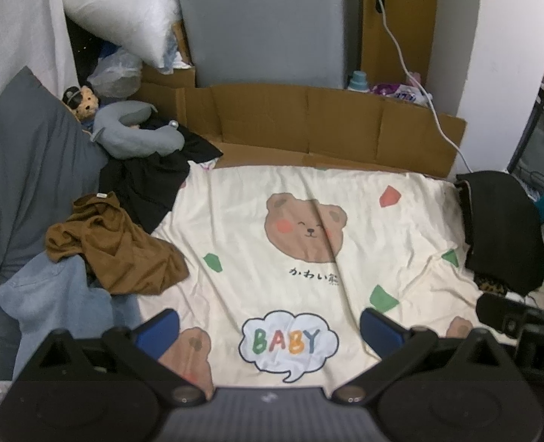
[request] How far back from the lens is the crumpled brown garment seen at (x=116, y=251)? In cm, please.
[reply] around 56 cm
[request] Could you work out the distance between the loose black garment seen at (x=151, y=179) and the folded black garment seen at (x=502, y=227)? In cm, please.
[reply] around 87 cm
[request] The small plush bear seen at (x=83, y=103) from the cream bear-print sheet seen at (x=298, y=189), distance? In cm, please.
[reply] around 69 cm
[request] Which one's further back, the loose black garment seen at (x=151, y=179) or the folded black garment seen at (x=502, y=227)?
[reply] the loose black garment
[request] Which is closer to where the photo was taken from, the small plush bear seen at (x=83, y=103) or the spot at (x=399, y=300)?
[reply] the spot at (x=399, y=300)
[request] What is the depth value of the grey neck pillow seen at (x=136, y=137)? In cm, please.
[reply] around 66 cm
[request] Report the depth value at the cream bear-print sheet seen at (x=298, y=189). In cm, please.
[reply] around 72 cm
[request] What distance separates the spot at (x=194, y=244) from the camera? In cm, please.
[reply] around 63 cm
